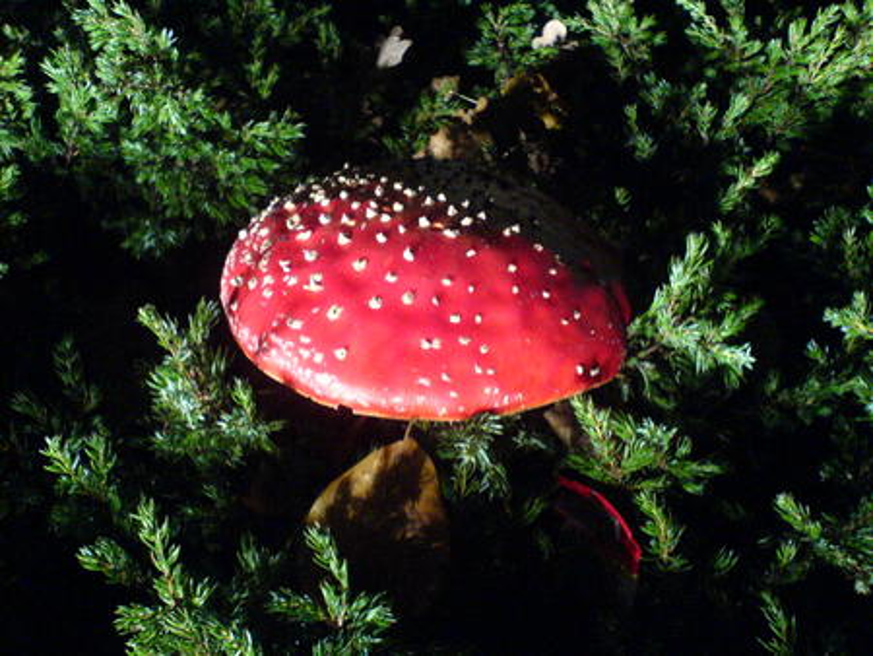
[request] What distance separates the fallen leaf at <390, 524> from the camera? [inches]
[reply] 13.0 in
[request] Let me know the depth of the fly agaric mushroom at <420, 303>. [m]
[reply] 0.322 m
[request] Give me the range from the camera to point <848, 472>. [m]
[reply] 0.331 m
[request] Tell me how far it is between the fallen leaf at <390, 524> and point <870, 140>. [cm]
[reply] 27.1 cm
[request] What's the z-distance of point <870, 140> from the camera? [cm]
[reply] 40.6 cm
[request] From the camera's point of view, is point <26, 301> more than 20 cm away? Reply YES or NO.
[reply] YES
